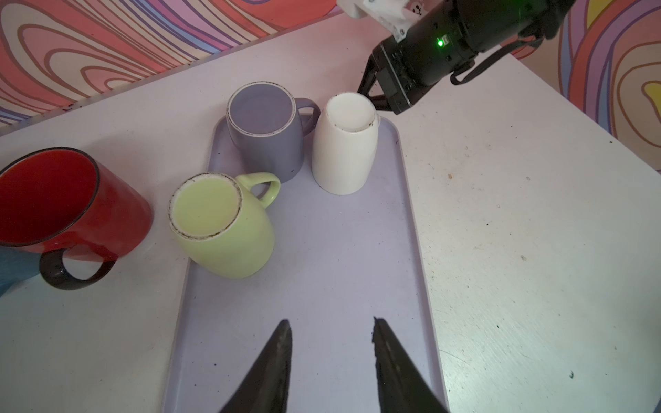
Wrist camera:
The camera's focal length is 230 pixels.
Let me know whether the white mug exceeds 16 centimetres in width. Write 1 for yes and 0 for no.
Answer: 0
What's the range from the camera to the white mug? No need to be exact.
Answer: approximately 26 centimetres
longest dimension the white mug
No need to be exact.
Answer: approximately 12 centimetres
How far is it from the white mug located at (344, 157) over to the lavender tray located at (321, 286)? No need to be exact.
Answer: approximately 14 centimetres
